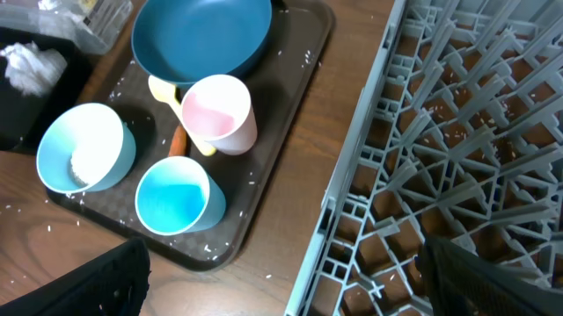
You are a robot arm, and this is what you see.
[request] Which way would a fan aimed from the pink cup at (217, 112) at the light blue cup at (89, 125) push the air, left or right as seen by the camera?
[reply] left
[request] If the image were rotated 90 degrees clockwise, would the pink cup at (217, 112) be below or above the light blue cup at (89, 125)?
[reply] below
